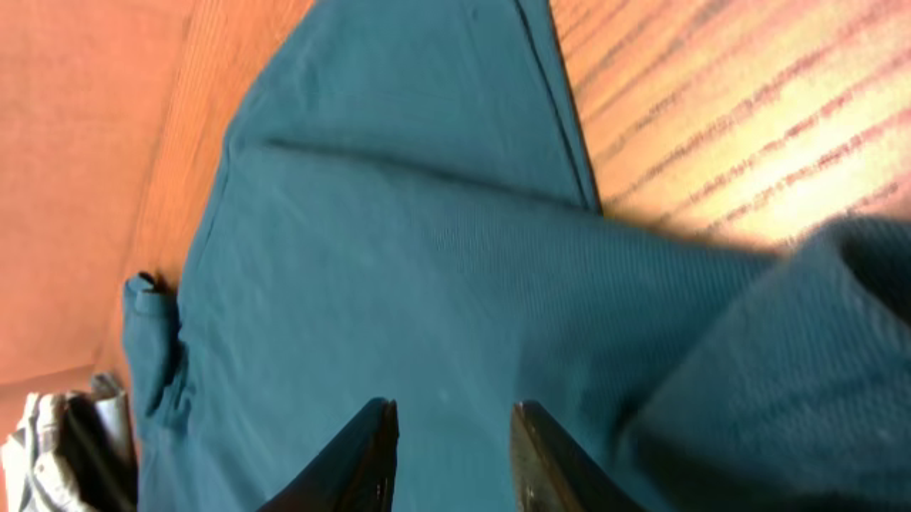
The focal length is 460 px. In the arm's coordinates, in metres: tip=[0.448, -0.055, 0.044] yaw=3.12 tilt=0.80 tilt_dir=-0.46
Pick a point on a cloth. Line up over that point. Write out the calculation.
Cloth: at (413, 270)
Where the gripper would land: (572, 362)
Offset right in the picture ~ -0.067 m
Offset up in the picture ~ 0.019 m
Picture right, in the arm's axes = (cos(yaw), sin(yaw)) = (cos(3.12), sin(3.12)) = (-1.000, 0.022)
Picture up, in the arm's axes = (-sin(yaw), cos(yaw)) = (-0.022, -1.000)
Move = offset right * picture right + offset up * picture up = -0.067 * (-1.000, 0.022) + 0.019 * (-0.022, -1.000) = (0.067, -0.020) m
Goal = tip + move = (0.448, -0.055) + (0.067, -0.020) = (0.515, -0.075) m
Length of the move = sqrt(0.067**2 + (-0.020)**2) = 0.070 m
Lined up to begin with (within 0.02 m)? 0.070 >= 0.02, so no
